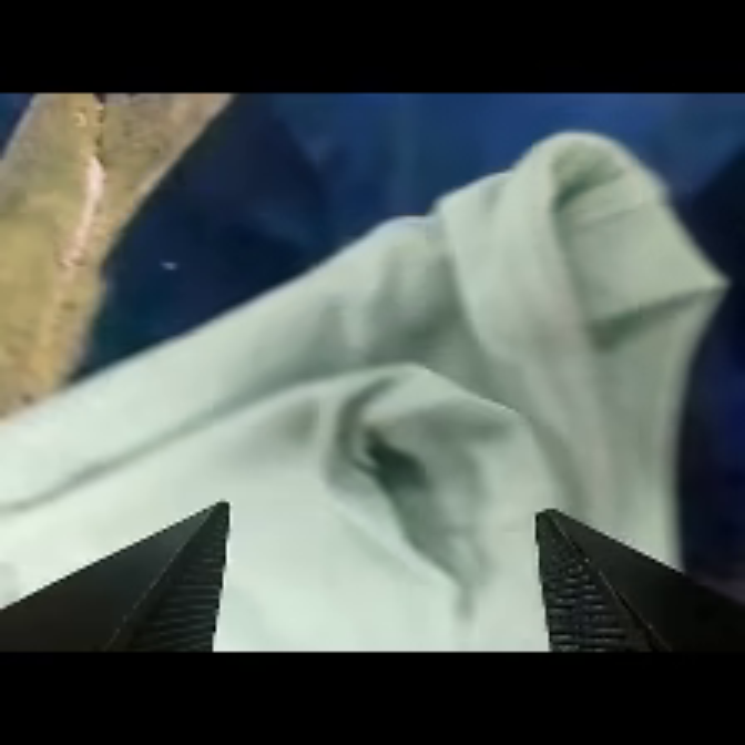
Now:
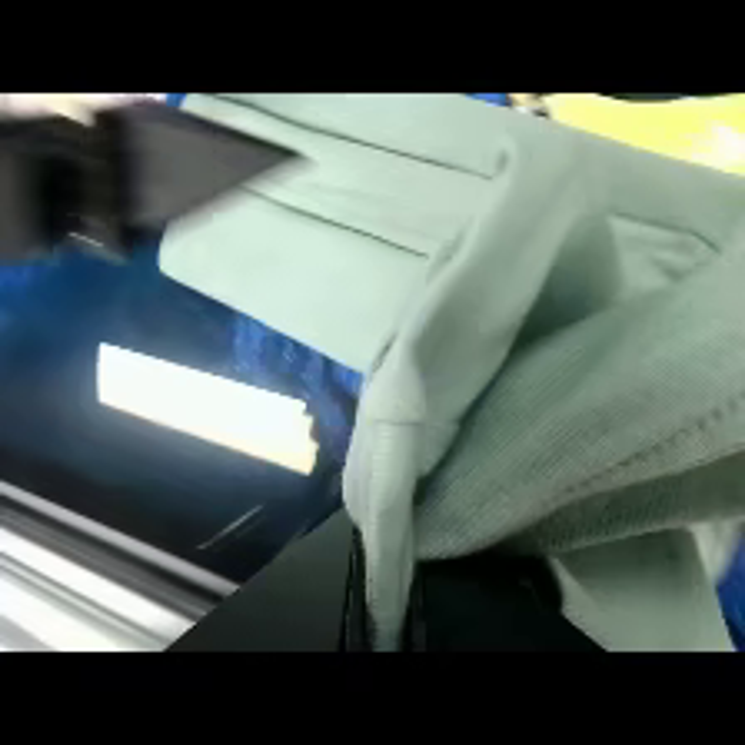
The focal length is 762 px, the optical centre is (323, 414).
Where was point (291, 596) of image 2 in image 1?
on the gripper
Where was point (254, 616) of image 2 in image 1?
on the gripper
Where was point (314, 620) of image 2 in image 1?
on the gripper
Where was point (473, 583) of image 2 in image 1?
on the gripper
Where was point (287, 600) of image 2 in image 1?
on the gripper
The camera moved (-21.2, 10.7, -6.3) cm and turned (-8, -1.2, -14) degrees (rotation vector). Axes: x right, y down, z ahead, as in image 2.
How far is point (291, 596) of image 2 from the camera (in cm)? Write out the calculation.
In image 1: it moves with the camera, so can't triangulate
Estimated depth ≈ 11.7 cm
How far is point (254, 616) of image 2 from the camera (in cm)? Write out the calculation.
In image 1: it moves with the camera, so can't triangulate
Estimated depth ≈ 11.0 cm
